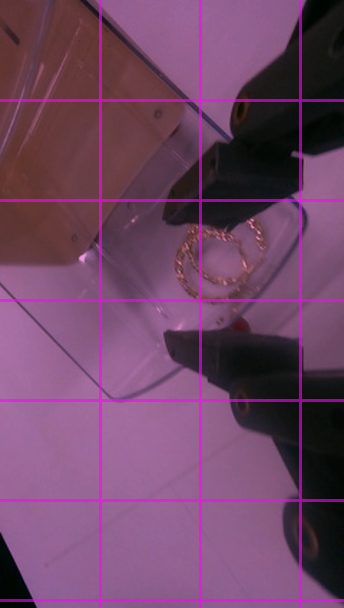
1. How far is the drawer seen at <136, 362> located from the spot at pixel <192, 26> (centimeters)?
Roughly 20.6 cm.
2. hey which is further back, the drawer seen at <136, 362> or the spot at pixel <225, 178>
The drawer seen at <136, 362>.
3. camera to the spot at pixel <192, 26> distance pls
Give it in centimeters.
Roughly 17.6 cm.
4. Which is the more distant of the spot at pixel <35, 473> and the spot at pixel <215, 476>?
The spot at pixel <35, 473>.
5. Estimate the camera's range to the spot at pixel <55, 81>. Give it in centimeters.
Roughly 19.5 cm.
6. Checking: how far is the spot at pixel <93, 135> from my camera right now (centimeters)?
Roughly 19.3 cm.
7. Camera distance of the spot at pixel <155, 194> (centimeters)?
Roughly 19.7 cm.
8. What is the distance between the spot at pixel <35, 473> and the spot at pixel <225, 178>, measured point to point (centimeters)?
Roughly 31.9 cm.
